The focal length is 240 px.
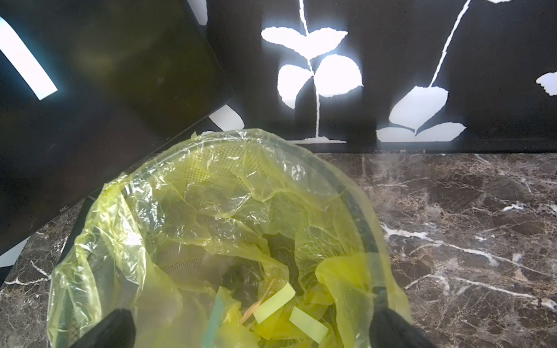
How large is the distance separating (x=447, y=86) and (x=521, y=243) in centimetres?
23.4

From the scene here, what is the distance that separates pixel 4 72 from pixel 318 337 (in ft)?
1.40

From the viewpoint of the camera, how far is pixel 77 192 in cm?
32.4

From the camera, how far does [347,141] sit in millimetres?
536

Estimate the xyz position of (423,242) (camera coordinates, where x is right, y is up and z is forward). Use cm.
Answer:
(22.1, -10.1, 40.8)

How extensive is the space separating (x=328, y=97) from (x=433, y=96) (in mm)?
161

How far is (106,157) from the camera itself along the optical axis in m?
0.31

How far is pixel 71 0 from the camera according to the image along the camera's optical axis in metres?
0.20

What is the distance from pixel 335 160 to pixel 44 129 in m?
0.46

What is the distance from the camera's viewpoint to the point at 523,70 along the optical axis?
381 mm

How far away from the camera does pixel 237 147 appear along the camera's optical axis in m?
0.23

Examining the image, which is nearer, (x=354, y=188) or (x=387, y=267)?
(x=387, y=267)

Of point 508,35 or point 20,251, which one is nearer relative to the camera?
point 508,35

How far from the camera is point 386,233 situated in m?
0.42

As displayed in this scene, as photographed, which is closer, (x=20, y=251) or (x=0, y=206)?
(x=0, y=206)

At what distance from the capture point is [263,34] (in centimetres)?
37.3

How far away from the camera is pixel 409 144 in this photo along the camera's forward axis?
19.91 inches

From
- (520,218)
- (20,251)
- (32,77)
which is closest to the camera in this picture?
(32,77)

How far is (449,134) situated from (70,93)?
59.0 cm

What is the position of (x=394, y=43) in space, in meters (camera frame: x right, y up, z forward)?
(0.158, 0.168, 0.366)

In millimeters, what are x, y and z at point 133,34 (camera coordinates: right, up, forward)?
(-150, 134, 239)

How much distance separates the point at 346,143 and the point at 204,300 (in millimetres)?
388

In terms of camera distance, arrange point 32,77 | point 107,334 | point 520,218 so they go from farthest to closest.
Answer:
point 520,218, point 32,77, point 107,334
